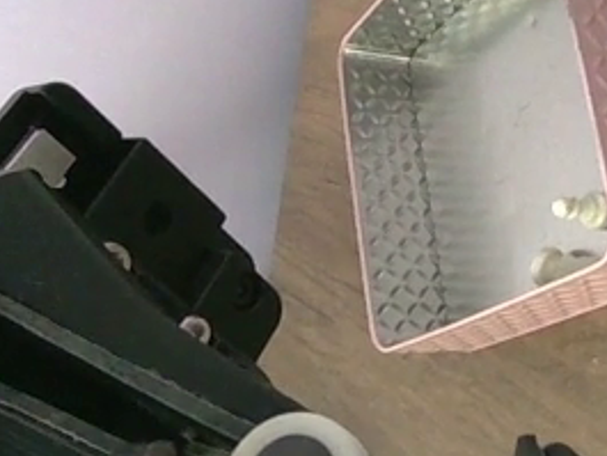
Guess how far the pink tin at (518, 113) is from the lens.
The z-distance from the camera to the pink tin at (518, 113) is 417 millimeters.

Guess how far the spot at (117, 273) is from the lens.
The z-distance from the camera to the spot at (117, 273) is 129 millimeters.

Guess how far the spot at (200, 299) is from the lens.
The z-distance from the camera to the spot at (200, 299) is 183 millimeters.

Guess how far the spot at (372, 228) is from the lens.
The z-distance from the camera to the spot at (372, 228) is 464 millimeters.

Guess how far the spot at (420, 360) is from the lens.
The z-distance from the camera to the spot at (420, 360) is 493 millimeters.

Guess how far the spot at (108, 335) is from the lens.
The z-distance from the camera to the spot at (108, 335) is 122 millimeters.

